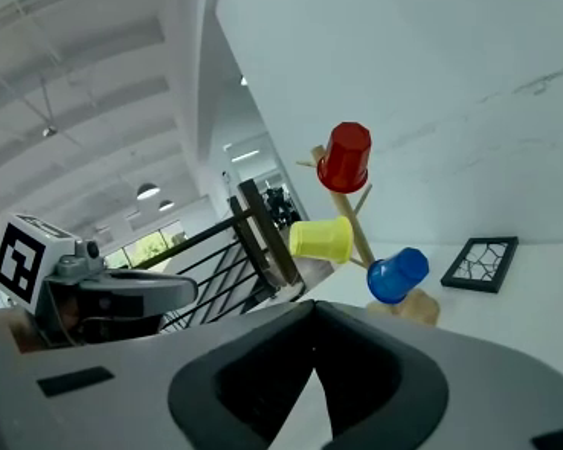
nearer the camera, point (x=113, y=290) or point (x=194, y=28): point (x=113, y=290)
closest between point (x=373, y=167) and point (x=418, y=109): point (x=418, y=109)
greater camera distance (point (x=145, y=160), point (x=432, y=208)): point (x=145, y=160)
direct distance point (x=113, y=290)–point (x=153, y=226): 555.4 cm
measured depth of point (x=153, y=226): 499.9 cm
